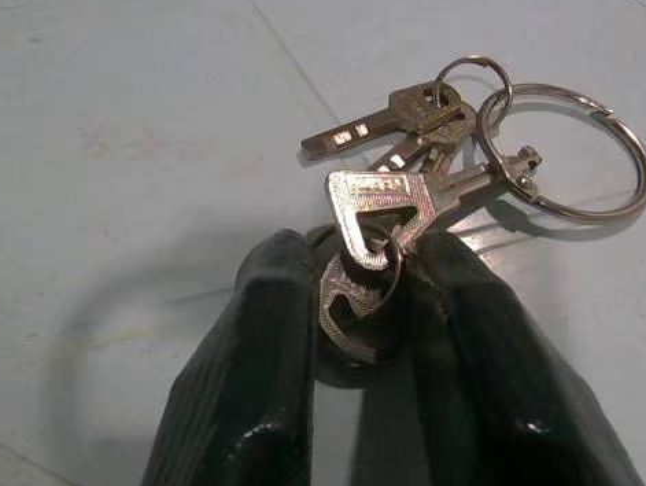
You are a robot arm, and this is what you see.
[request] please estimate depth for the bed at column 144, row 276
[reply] I can't find the bed in this picture.
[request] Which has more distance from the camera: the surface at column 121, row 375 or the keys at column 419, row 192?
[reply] The keys at column 419, row 192.
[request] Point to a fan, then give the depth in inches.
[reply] This image doesn't seem to have a fan in it.
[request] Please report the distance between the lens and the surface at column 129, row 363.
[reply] Approximately 3.8 inches.
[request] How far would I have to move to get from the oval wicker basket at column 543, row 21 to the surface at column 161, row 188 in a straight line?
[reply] The camera can't see the oval wicker basket from here.
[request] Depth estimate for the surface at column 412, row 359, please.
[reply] Approximately 4.0 inches.
